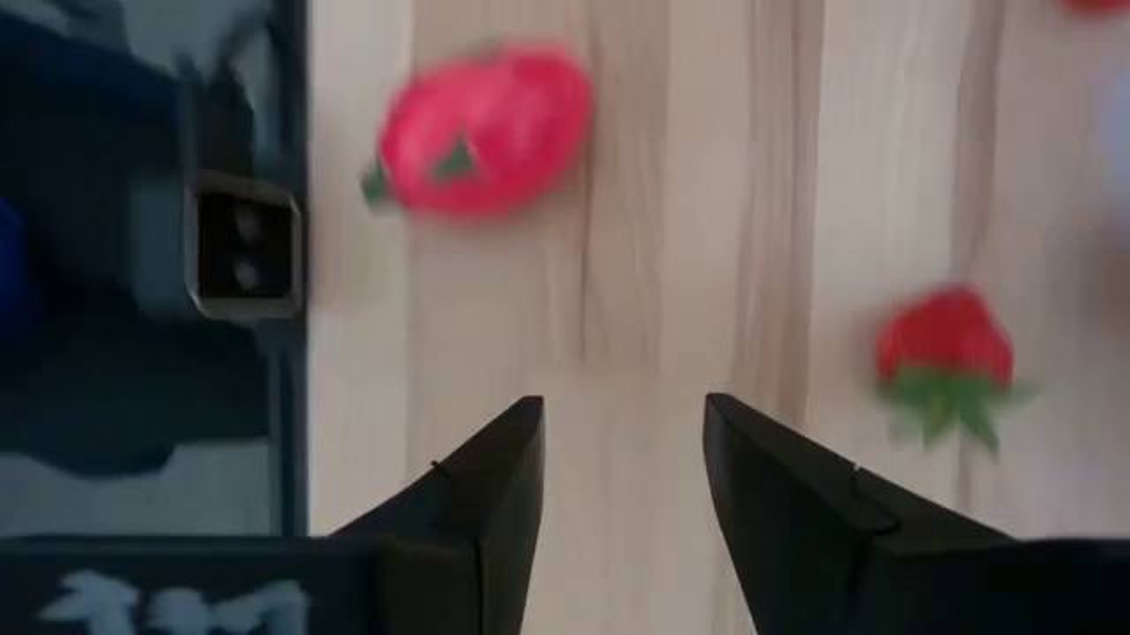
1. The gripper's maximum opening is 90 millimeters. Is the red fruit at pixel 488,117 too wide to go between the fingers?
No.
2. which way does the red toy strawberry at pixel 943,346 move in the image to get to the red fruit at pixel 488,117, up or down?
Up.
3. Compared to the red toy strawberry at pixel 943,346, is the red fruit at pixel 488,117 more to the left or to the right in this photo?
Left.
